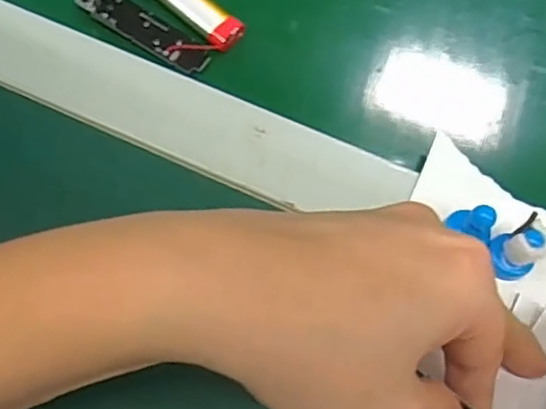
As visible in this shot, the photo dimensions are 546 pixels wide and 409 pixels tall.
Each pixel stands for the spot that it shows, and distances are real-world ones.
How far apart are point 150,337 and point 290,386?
37mm

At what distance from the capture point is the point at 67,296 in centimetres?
14.9

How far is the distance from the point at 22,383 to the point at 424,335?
103mm

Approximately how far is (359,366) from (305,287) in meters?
0.02

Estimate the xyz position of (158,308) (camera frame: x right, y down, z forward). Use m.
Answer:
(-0.027, 0.025, 0.145)

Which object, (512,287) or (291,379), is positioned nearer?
(291,379)

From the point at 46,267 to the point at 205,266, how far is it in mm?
42

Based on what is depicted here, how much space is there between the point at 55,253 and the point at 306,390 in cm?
7.3

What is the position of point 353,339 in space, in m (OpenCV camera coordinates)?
(0.019, 0.033, 0.154)

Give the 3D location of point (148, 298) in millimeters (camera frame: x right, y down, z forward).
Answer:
(-30, 23, 145)

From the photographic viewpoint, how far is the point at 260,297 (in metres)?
0.15

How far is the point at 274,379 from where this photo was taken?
0.15m

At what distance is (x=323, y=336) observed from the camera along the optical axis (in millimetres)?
153

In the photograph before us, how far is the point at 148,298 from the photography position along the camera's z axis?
0.476ft

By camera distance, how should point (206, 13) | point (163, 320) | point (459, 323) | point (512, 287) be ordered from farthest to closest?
point (206, 13) > point (512, 287) > point (459, 323) > point (163, 320)

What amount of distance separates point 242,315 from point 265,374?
0.02m

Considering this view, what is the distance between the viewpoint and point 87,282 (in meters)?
0.15

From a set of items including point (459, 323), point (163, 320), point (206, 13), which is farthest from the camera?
point (206, 13)

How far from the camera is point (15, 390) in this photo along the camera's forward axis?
5.90 inches

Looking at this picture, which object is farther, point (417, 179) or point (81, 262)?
point (417, 179)

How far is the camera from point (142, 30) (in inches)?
11.69

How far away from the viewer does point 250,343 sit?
0.15 m

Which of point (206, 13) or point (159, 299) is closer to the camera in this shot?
point (159, 299)
